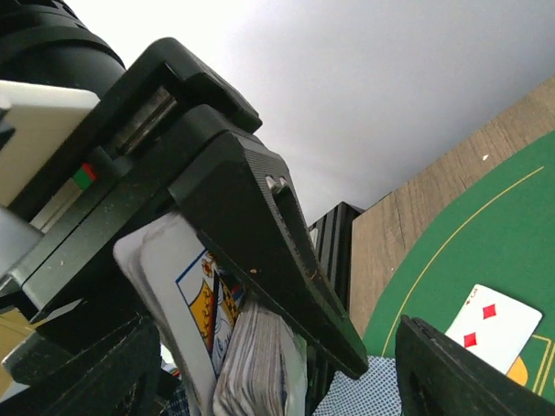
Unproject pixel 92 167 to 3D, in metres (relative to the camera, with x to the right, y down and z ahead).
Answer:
(-0.045, -0.010, 0.087)

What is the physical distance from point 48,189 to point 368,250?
0.427 meters

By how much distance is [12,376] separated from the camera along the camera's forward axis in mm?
96

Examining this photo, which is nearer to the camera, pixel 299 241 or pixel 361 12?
pixel 299 241

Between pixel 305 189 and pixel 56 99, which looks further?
pixel 305 189

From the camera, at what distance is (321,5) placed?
0.423m

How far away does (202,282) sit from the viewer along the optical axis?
7.8cm

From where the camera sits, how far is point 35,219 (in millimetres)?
91

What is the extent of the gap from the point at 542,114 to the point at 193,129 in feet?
1.275

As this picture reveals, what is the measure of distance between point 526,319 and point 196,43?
47.3 cm

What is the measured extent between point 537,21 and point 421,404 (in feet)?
1.554

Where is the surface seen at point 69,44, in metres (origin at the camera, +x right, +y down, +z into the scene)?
(-0.063, -0.050, 0.107)

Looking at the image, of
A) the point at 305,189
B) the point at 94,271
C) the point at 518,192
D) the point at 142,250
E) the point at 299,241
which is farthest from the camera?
the point at 305,189

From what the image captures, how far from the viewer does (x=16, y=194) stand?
85 millimetres

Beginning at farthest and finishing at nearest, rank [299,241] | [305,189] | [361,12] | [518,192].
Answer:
[305,189] > [361,12] > [518,192] > [299,241]

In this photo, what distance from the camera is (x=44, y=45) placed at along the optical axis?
101 mm

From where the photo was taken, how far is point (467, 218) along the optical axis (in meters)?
0.351

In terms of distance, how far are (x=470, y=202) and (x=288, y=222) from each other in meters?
0.301

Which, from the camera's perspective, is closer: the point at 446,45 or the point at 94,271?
the point at 94,271

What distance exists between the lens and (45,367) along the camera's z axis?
0.096 metres

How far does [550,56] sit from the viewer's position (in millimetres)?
413

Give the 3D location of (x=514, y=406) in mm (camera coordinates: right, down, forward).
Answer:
(36, 30, 55)

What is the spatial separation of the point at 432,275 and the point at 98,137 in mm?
338
